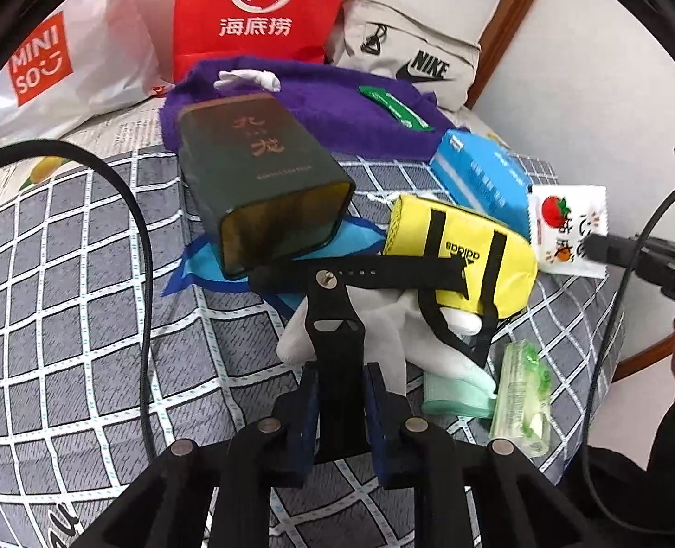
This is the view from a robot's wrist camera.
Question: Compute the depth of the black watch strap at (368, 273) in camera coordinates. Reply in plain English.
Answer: It's 15.6 cm away.

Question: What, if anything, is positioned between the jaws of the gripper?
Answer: A black T-shaped object

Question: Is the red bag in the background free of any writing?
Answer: No, it has white writing.

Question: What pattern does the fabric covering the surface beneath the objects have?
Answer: The grey fabric has a grid of white lines.

